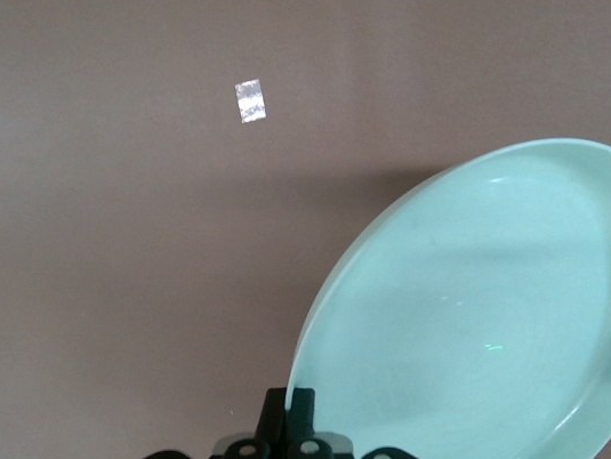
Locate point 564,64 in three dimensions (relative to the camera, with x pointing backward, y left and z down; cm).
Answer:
(-25.6, -15.2, -9.6)

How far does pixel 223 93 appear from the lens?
0.37 m

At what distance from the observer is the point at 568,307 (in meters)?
0.19

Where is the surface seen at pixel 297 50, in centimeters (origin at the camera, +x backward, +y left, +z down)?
(-32.9, 0.6, -13.1)

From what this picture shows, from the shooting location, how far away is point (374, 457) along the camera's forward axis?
0.354ft

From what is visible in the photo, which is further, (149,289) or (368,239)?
(149,289)

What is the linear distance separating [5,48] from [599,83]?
1.777ft

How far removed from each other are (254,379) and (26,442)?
469 mm

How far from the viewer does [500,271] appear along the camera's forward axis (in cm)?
17.0

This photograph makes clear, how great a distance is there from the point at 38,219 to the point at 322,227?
1.193ft

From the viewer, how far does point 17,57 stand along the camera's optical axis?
469mm

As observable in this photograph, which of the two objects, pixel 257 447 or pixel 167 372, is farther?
pixel 167 372

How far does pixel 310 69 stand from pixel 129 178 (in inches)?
8.53

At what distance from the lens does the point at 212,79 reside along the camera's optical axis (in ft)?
1.21

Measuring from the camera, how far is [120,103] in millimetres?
420

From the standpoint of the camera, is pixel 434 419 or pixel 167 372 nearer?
pixel 434 419

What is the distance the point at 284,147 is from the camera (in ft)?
1.15

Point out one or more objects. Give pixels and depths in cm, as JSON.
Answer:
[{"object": "pale green plate", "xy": [485, 332], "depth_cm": 17.8}]
